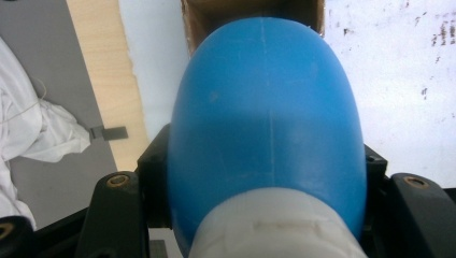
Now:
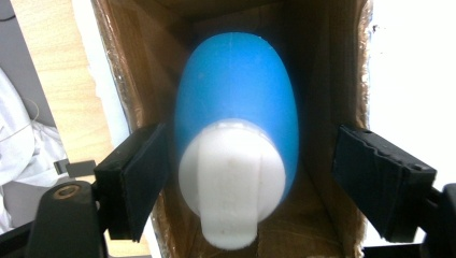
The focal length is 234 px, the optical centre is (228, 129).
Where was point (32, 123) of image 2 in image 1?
[40, 101]
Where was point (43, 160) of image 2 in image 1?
[50, 137]
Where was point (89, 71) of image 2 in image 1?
[127, 54]
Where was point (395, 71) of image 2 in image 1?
[361, 64]
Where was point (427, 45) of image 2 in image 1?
[384, 46]
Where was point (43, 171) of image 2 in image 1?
[50, 147]
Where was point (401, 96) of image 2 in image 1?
[365, 82]
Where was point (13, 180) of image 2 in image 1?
[20, 155]
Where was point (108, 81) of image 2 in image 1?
[142, 62]
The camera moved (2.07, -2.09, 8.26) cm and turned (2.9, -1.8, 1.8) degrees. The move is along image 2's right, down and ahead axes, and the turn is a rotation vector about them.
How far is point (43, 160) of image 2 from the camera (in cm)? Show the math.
Match in image 1: (50, 137)
Lens distortion: small
With the camera's turn undone = (50, 137) rotated by (-2.9, 1.8, -1.8) degrees = (61, 154)
Parallax in x = 61 - 43 = 18 px
Pixels from centre = 61 - 228 = -167 px
Depth = (focal length * move right - pixels from centre * move ahead) / parallax = (234 * 2.07 - (-167) * 8.26) / 18 = (484.38 - (-1379.42)) / 18 = 1863.8 / 18 = 103.5 cm
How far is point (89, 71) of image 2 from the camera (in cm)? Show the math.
Match in image 1: (127, 54)
Lens distortion: small
With the camera's turn undone = (127, 54) rotated by (-2.9, 1.8, -1.8) degrees = (135, 71)
Parallax in x = 135 - 89 = 46 px
Pixels from centre = 135 - 228 = -93 px
Depth = (focal length * move right - pixels from centre * move ahead) / parallax = (234 * 2.07 - (-93) * 8.26) / 46 = (484.38 - (-768.18)) / 46 = 1252.56 / 46 = 27.2 cm
